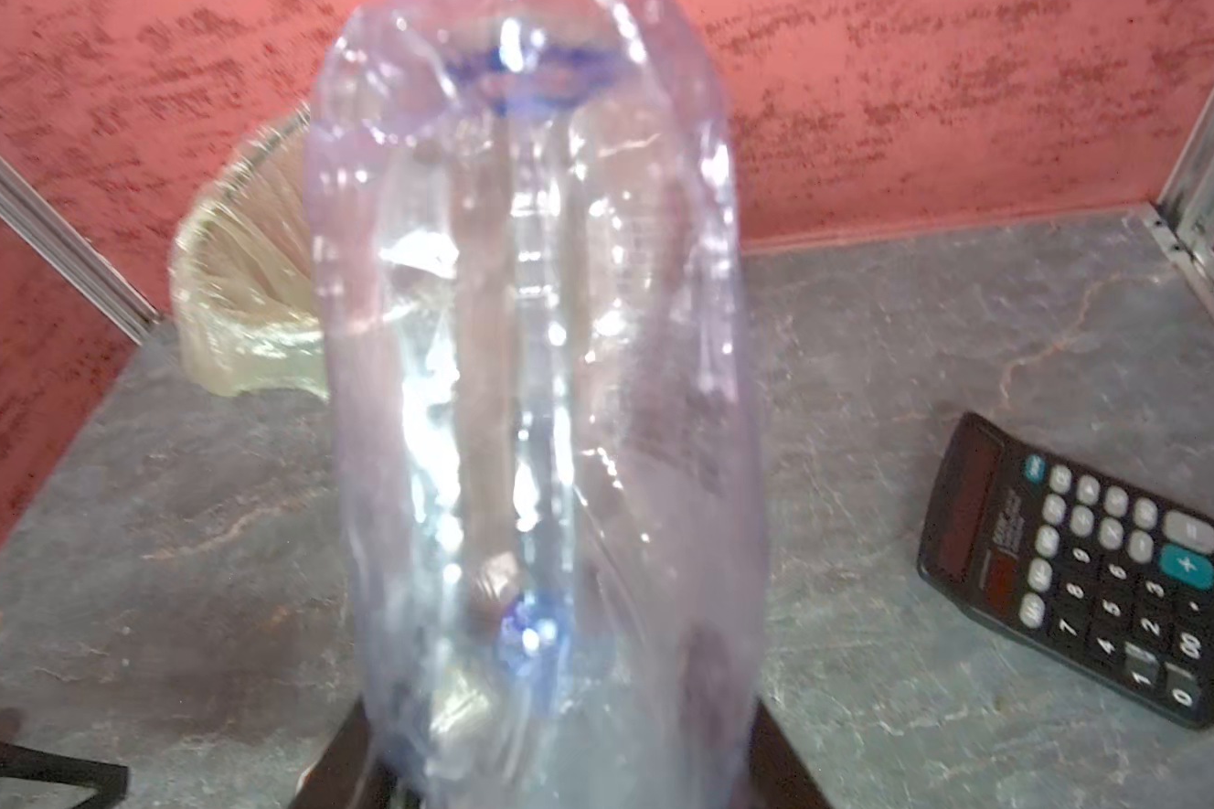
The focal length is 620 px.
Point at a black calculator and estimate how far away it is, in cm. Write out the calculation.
Pixel: (1075, 572)
Edge pixels: (1051, 653), (1124, 482)
Size in pixels = √((1124 − 1051)² + (653 − 482)²) = 186 px
Actual size ≈ 11.4 cm
Depth = focal length × actual size ÷ size in pixels = 620 × 11.4 ÷ 186 = 38.0 cm
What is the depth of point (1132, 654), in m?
0.33
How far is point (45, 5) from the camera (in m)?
0.57
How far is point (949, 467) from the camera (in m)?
0.39
